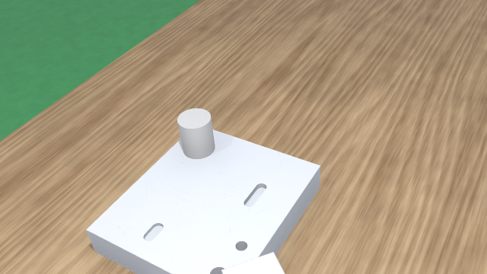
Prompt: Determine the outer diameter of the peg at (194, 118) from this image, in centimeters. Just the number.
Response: 3.5

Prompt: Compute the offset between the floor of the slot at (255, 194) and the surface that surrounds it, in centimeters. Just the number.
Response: 0.6

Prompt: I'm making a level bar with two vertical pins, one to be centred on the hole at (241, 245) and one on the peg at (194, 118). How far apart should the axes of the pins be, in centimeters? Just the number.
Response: 14.0

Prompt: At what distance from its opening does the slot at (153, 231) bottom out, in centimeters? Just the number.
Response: 0.4

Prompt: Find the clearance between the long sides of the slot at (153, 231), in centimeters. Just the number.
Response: 1.1

